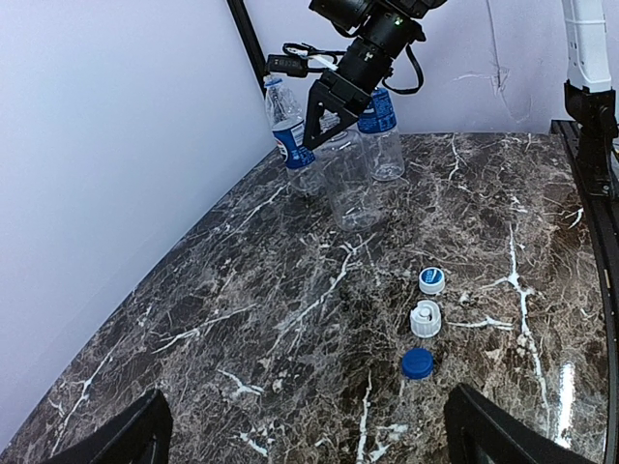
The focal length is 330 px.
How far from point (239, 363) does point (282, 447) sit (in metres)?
0.121

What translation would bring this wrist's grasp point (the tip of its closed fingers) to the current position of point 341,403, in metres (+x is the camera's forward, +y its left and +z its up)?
(0.196, -0.036, -0.110)

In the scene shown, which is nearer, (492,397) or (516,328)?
(492,397)

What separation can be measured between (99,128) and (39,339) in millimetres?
393

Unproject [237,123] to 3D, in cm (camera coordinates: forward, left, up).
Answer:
(81.1, 16.5, 28.0)

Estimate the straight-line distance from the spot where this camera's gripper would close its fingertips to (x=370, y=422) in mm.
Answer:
216

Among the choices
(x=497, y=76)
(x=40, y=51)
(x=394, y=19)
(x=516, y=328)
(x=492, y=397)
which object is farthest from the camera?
(x=497, y=76)

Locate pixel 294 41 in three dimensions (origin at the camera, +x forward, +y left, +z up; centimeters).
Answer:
(76.6, 1.9, 49.7)

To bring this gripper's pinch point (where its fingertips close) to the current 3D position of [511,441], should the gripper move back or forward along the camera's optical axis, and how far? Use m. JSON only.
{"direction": "back", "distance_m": 0.036}

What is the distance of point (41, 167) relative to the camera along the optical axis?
0.427m

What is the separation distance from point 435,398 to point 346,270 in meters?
0.211

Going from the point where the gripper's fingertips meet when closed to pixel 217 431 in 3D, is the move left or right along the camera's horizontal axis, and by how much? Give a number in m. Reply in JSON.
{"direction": "left", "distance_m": 0.091}

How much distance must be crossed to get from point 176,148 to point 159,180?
0.082m

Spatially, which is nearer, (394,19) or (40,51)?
(394,19)

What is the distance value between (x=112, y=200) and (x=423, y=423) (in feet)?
1.955

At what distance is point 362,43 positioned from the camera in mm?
346

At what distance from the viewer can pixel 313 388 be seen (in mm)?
312

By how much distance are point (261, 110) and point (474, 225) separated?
67.5cm

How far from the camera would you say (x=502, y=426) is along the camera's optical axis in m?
0.062

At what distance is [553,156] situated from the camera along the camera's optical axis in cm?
47.2

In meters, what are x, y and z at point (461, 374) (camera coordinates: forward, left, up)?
(0.268, -0.150, -0.133)

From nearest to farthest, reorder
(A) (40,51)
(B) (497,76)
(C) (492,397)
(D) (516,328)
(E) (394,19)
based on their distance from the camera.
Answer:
(C) (492,397)
(D) (516,328)
(E) (394,19)
(A) (40,51)
(B) (497,76)

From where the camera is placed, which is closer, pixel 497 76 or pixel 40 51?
pixel 40 51

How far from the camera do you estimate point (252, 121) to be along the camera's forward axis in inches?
33.70

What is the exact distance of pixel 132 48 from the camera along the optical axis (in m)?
0.540

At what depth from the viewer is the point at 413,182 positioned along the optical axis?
21.65 inches

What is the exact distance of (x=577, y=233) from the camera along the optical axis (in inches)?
13.09
